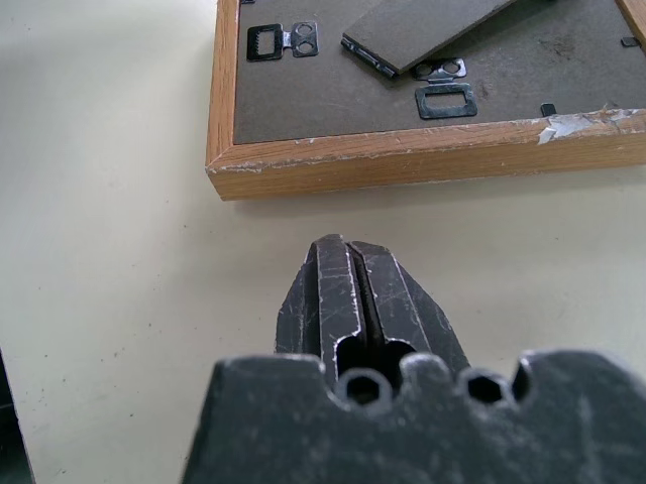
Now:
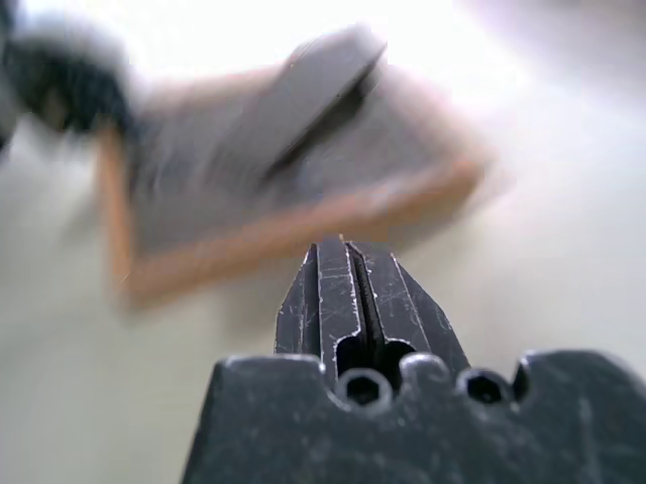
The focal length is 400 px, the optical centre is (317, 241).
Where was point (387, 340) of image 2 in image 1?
on the gripper
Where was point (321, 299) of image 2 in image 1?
on the gripper
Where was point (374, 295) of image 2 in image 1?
on the gripper
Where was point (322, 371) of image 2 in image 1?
on the gripper
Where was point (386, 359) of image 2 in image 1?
on the gripper
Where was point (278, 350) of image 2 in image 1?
on the gripper
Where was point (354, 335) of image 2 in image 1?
on the gripper
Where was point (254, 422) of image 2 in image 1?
on the gripper
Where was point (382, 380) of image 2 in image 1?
on the gripper
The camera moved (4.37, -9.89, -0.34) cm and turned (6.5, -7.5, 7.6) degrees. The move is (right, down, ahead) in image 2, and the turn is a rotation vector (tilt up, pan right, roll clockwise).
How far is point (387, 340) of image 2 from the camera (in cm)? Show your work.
In image 1: it moves with the camera, so can't triangulate
Estimated depth ≈ 6.3 cm
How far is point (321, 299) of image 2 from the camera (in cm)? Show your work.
In image 1: it moves with the camera, so can't triangulate
Estimated depth ≈ 7.0 cm
